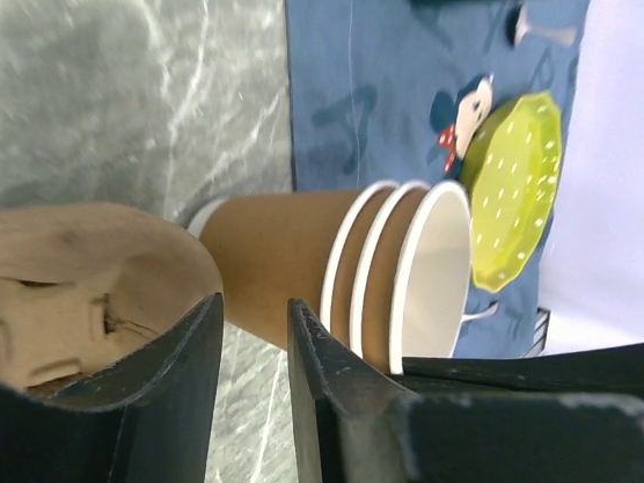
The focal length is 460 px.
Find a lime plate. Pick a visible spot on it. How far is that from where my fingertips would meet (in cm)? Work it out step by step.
Where the fingertips would meet: at (253, 307), depth ~ 14.9 cm
Lime plate: at (511, 172), depth ~ 44.9 cm
Ahead = object depth - fingertip depth = 44.9 - 14.9 = 30.0 cm
Right of the fingertips ~ 24.5 cm
Down from the fingertips ~ -9.9 cm
Straight-line distance = sqrt(ahead**2 + right**2 + down**2) = sqrt(30.0**2 + 24.5**2 + (-9.9)**2) = 40.0 cm
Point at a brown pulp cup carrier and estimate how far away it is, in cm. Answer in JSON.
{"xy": [30, 297], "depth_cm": 16.9}
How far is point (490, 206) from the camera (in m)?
0.437
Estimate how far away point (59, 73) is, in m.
0.180
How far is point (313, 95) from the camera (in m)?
0.263
